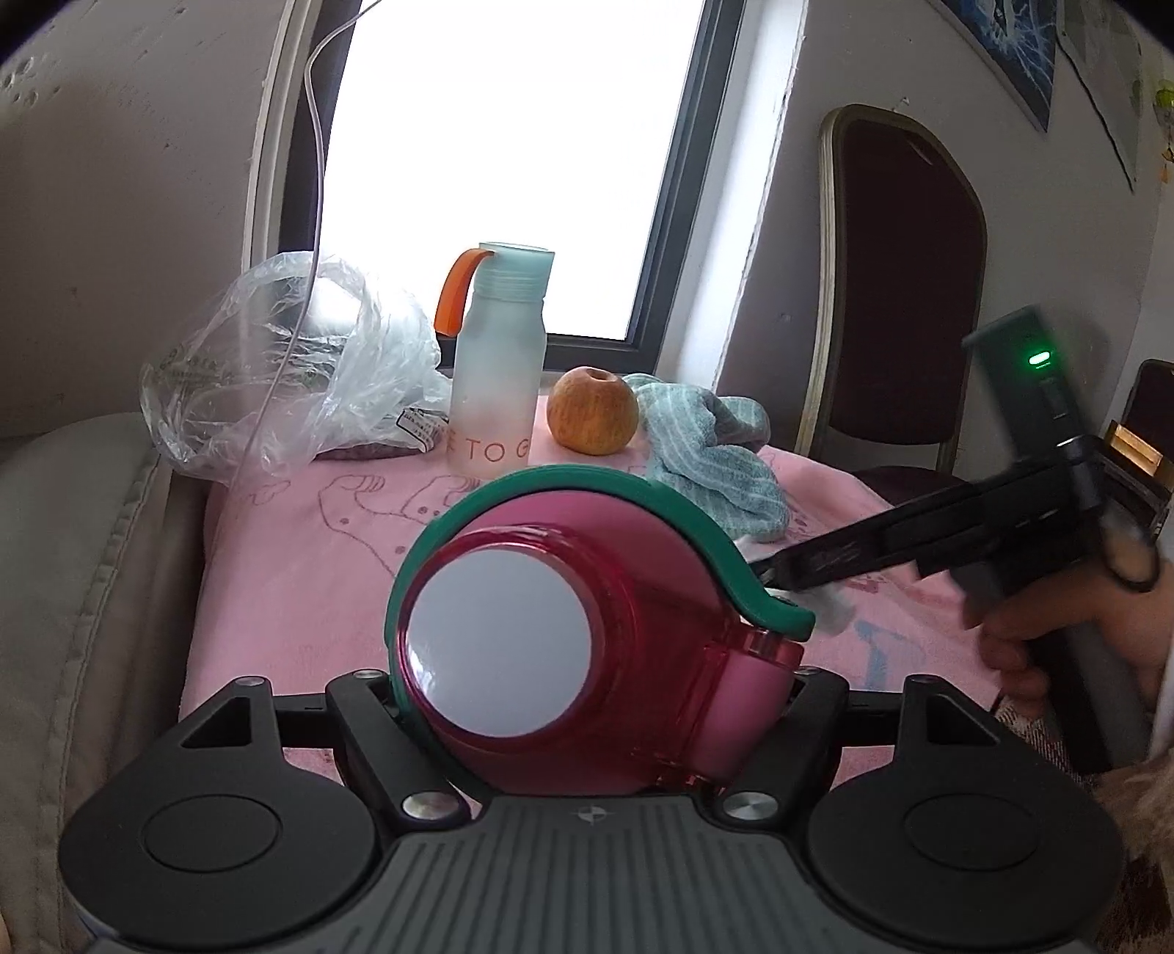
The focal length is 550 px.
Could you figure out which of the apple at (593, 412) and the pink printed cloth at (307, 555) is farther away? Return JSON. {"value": "apple"}
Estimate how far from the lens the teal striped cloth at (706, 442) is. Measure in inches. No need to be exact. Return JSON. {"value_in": 16}
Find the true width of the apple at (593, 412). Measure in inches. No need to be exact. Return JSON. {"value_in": 3}
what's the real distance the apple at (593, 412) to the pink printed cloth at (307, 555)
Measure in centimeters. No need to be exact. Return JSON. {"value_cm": 26}
